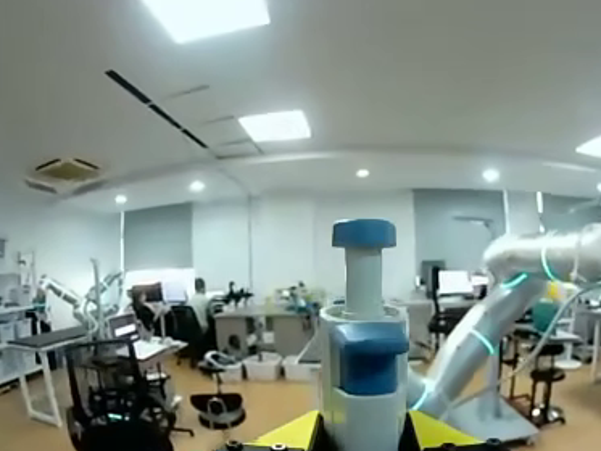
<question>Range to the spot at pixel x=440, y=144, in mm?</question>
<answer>3688 millimetres</answer>
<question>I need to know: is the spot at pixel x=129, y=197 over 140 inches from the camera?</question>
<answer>Yep</answer>
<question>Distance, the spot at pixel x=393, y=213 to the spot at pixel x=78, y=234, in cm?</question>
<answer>535.2 centimetres</answer>
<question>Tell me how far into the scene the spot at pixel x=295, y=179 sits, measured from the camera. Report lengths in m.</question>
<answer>4.893 metres</answer>
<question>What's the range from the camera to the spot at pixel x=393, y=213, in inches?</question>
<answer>211.5 inches</answer>
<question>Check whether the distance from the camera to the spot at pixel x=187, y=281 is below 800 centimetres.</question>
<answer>Yep</answer>
